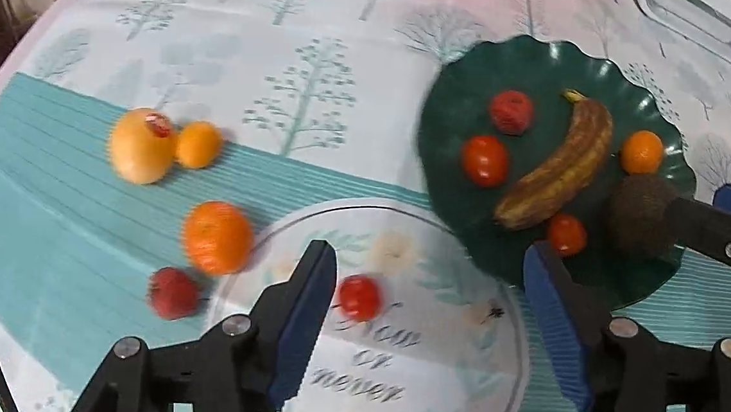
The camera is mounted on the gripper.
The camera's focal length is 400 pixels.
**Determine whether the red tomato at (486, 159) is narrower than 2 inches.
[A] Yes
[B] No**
[A] Yes

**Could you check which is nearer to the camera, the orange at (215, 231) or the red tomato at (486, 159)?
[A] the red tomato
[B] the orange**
[B] the orange

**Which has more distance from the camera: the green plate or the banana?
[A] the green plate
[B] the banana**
[A] the green plate

